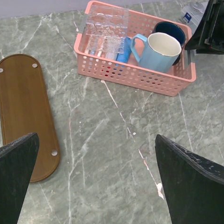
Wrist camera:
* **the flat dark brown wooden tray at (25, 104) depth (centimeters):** 43.4
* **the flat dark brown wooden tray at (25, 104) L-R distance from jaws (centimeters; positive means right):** -16.4
